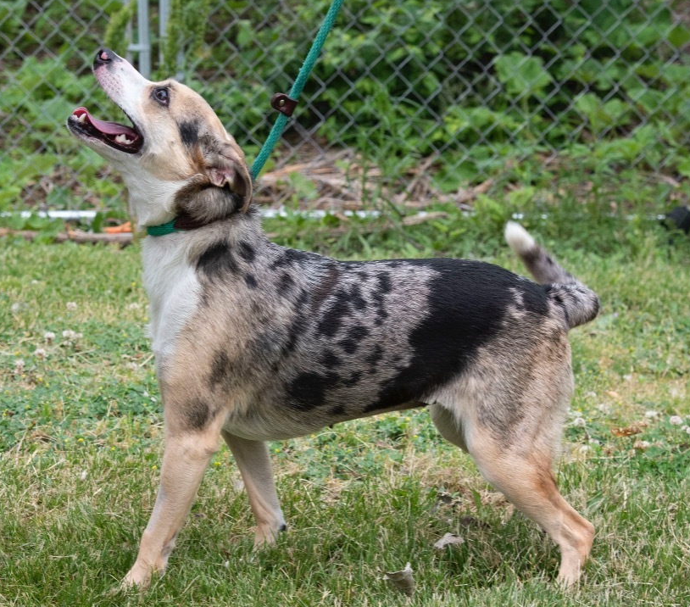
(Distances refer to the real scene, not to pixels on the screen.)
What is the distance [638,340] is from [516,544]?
2.34 m

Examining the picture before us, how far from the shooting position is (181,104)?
11.4ft

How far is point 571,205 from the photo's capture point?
7.69 m

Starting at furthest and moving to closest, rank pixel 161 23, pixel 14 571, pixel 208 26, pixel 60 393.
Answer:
1. pixel 208 26
2. pixel 161 23
3. pixel 60 393
4. pixel 14 571

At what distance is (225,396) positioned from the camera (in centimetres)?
339

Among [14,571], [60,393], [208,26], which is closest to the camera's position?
[14,571]

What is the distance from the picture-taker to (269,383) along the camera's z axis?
3464 mm

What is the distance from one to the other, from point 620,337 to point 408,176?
3.38m

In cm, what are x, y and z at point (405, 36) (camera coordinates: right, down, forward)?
(52, -231, 891)

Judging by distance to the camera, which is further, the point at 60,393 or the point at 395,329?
the point at 60,393

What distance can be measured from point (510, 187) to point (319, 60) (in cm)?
208

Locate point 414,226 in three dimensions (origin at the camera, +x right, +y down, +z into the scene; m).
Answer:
(0.52, -0.57, 7.70)

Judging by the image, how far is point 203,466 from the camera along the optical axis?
10.9 feet

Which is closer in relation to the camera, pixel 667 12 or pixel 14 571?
pixel 14 571

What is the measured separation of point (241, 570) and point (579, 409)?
201cm

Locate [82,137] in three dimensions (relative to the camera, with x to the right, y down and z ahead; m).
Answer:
(-0.85, -0.54, 3.36)

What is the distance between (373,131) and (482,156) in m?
1.15

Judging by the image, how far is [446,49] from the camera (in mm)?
8604

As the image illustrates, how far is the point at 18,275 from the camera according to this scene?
6.41 m

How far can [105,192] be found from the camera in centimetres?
822

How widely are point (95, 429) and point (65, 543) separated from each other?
0.97 meters

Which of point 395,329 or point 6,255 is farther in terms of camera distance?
point 6,255

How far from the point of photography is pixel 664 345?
18.6ft
